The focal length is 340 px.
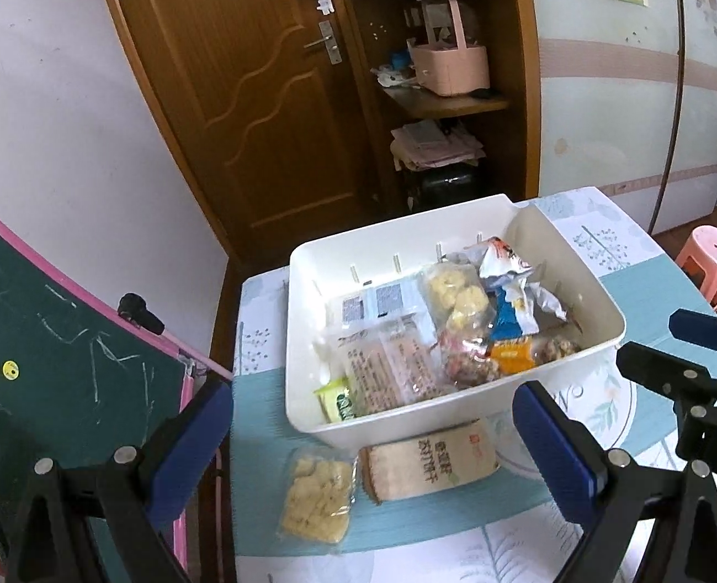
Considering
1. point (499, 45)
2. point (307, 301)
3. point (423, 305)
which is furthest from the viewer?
point (499, 45)

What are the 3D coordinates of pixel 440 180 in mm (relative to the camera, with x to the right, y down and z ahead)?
(286, -385, 1117)

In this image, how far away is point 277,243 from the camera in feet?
5.577

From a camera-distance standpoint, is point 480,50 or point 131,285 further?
point 131,285

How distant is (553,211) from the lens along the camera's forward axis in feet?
1.570

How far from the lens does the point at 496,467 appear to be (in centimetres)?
25.6

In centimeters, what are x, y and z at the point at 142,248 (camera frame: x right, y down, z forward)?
(-72.8, -14.0, 96.8)

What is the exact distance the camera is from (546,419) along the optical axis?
3.13 inches

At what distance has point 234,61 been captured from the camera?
1.044 metres

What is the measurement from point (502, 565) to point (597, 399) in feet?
0.622

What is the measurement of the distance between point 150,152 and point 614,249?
1459mm

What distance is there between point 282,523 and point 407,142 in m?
1.242

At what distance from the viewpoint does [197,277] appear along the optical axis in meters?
1.318

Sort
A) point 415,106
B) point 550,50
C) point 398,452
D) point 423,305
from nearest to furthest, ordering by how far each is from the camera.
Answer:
point 398,452
point 423,305
point 550,50
point 415,106

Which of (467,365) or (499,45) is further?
(499,45)

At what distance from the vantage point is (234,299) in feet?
5.056

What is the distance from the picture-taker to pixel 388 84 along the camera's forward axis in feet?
3.425

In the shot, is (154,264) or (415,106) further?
(154,264)

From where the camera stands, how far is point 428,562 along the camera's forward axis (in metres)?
0.220

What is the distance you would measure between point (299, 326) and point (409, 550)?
250 mm

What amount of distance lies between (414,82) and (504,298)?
989 millimetres

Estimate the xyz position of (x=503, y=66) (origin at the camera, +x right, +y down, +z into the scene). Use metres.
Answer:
(0.390, -0.611, 0.712)
